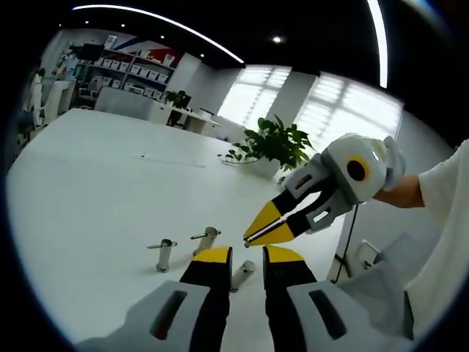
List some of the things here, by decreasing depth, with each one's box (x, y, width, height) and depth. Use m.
white storage box: [144, 87, 11, 11]; 3.582 m
white storage box: [148, 70, 10, 11]; 3.375 m
white window blind: [218, 65, 73, 65]; 3.362 m
white window blind: [295, 73, 108, 82]; 2.132 m
green potted plant: [218, 115, 94, 63]; 0.809 m
metal cylinder: [193, 227, 28, 30]; 0.208 m
metal cylinder: [230, 260, 26, 33]; 0.176 m
metal cylinder: [156, 239, 19, 34]; 0.165 m

